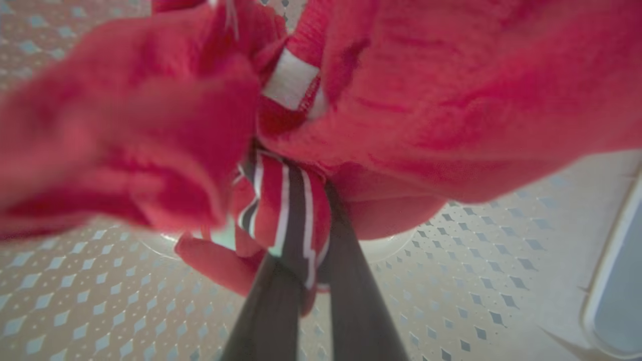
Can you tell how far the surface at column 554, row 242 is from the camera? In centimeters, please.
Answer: 13.8 centimeters
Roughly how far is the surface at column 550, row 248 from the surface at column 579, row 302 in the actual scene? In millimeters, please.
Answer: 30 millimeters
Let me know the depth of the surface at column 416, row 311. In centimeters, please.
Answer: 19.7 centimeters
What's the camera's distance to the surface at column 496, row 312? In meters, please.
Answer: 0.158 meters
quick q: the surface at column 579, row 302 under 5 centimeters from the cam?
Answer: nope
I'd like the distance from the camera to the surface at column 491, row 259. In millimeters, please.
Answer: 171 millimeters
